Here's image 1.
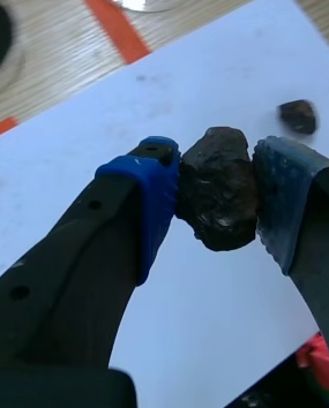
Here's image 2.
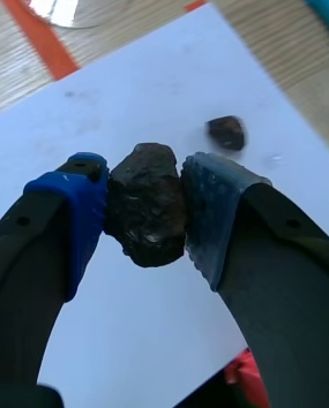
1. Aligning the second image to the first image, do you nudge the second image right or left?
Right
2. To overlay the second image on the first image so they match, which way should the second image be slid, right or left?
Right
